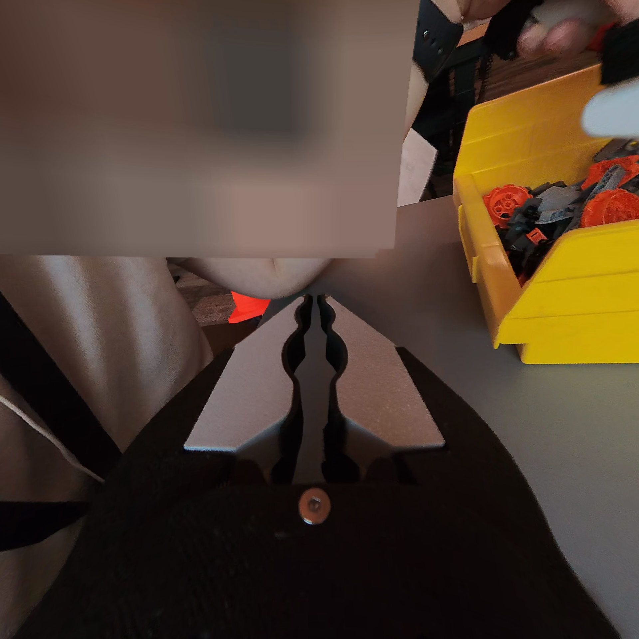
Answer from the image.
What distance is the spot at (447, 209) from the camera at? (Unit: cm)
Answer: 32.4 centimetres, roughly.
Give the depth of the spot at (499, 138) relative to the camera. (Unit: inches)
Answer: About 9.4 inches from the camera.
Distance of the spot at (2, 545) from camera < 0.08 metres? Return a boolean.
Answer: false
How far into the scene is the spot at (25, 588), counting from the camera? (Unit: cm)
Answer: Roughly 12.5 centimetres from the viewpoint.
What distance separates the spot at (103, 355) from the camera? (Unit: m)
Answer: About 0.168 metres from the camera.
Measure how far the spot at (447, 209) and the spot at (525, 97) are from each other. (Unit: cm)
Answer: Best guess: 11.7 centimetres.
